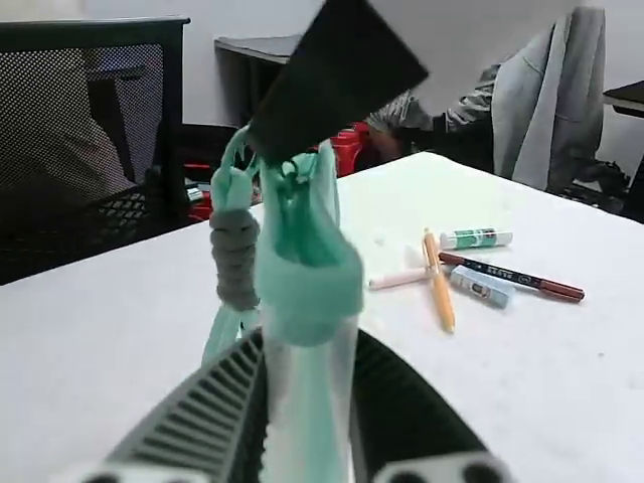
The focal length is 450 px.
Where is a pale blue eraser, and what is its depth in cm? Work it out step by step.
Pixel: (486, 287)
Opposite edges: (450, 273), (511, 298)
Span in the image = sqrt((511 - 450)^2 + (298 - 273)^2) = 66 px
Real span: about 5.8 cm
Depth = focal length * real span / span in the image = 450 * 5.8 / 66 = 39.5 cm
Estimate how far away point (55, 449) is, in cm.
29.6
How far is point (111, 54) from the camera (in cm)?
60.8
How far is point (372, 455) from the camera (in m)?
0.087
